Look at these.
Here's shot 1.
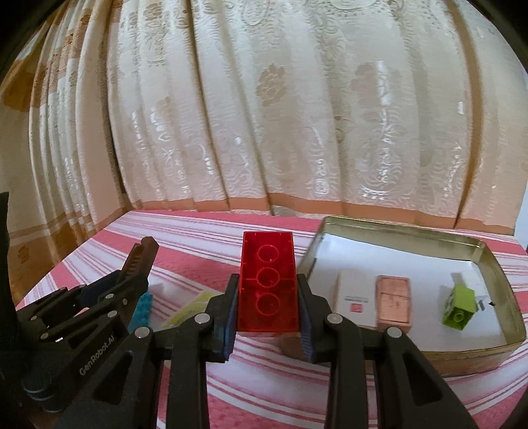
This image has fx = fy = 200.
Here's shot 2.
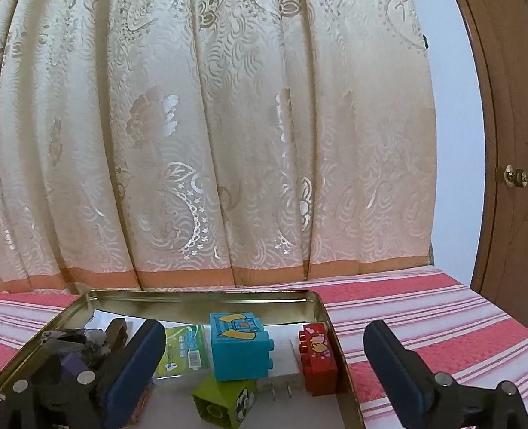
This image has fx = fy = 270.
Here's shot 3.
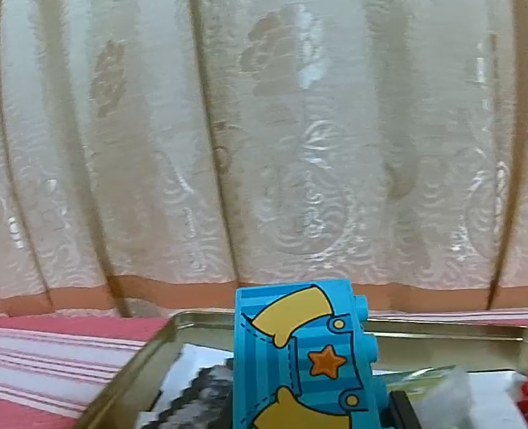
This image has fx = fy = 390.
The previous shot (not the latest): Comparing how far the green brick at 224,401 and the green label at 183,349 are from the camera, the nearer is the green brick.
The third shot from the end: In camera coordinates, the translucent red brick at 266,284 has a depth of 10.9 cm.
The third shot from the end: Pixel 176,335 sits 6.5 cm from the camera.
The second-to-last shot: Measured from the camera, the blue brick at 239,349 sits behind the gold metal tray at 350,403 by 3.2 cm.
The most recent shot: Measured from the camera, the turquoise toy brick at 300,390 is 9.4 cm away.
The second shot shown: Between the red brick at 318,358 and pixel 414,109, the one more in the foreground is the red brick at 318,358.
